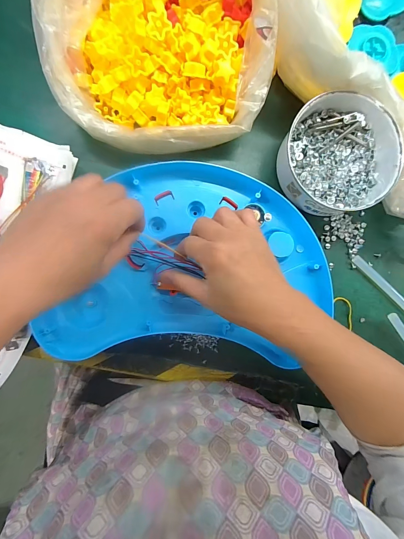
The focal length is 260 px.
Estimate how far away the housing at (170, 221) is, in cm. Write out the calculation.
Endpoints: (42, 314), (334, 314)
Real size ≈ 34.5 cm
Apparent size = 334 - 42 = 292 px
Depth = focal length * real size / apparent size = 260 * 34.5 / 292 = 30.7 cm
